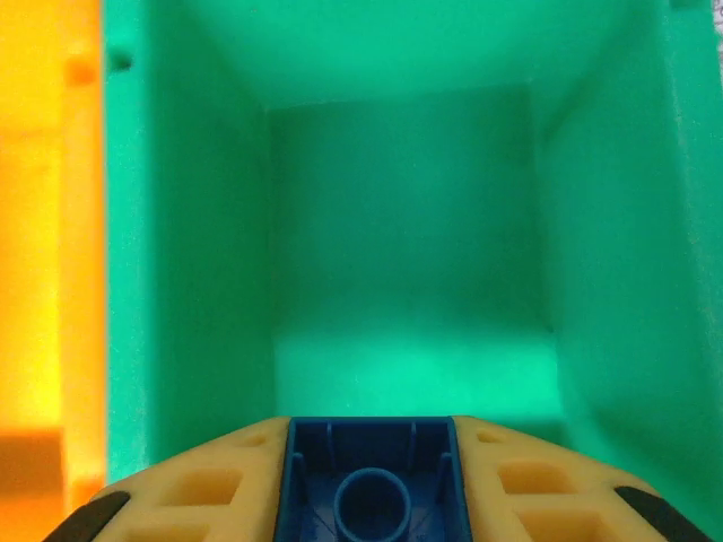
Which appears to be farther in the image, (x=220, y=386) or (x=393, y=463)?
(x=220, y=386)

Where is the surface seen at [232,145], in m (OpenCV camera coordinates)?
(-0.040, -0.038, 0.133)

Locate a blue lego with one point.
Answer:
(369, 465)

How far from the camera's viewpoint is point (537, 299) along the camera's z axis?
0.151 metres

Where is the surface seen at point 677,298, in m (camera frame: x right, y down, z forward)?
(0.058, 0.005, 0.081)

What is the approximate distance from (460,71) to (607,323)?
9.2 cm

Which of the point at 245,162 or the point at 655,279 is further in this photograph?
the point at 245,162

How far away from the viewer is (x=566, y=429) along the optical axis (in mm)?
143

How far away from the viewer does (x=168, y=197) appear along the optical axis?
0.096m

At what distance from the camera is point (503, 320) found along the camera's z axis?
15.2cm

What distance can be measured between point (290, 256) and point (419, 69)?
7.7cm

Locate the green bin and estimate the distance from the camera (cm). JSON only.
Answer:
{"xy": [395, 294], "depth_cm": 15.6}

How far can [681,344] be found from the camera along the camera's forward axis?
0.081 m

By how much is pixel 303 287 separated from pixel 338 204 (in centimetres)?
3.2

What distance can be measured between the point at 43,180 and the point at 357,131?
0.417ft

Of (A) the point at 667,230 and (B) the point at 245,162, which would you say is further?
(B) the point at 245,162

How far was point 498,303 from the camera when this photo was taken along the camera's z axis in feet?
0.499

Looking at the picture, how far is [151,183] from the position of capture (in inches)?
3.53

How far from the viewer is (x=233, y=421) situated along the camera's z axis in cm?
11.8
